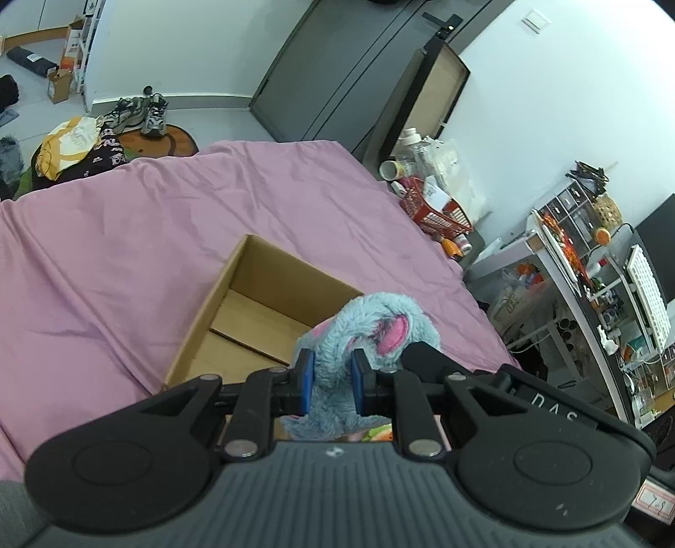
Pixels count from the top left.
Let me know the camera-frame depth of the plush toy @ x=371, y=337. Approximately 5.9 in.
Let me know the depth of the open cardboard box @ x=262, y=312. Approximately 14.9 in.
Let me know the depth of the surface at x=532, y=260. Approximately 36.9 in.
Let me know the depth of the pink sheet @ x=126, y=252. Approximately 12.4 in.
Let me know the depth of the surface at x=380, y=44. Approximately 40.1 in.
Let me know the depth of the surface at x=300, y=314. Approximately 15.3 in.
